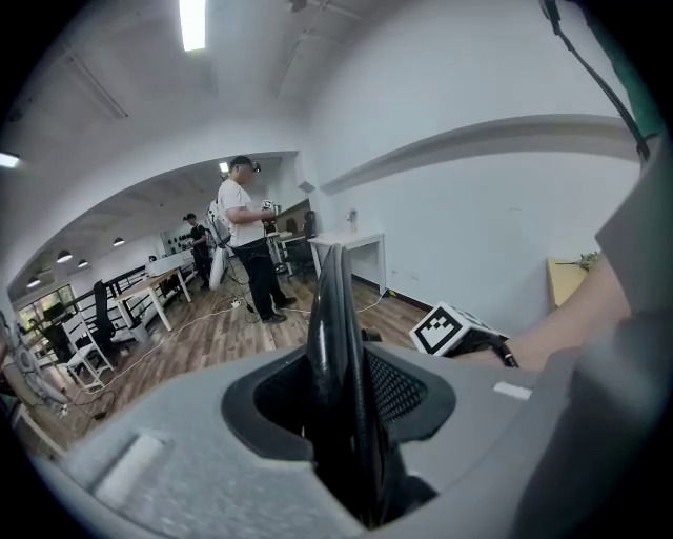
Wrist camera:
1. How far are the spot at pixel 278,267 and the spot at pixel 339,121 from each other?
[1] 2.9 meters
[2] 6.3 meters
[3] 4.3 meters
[4] 9.2 meters
1
2. Need to know if the spot at pixel 204,203 is further from the camera than the spot at pixel 339,121.
[1] Yes
[2] No
1
3. closer to camera: the spot at pixel 387,253 or the spot at pixel 278,267?
[1] the spot at pixel 387,253
[2] the spot at pixel 278,267
1
4. Any idea how far the spot at pixel 204,203 is from the spot at pixel 420,294?
[1] 4.8 meters
[2] 6.8 meters
2
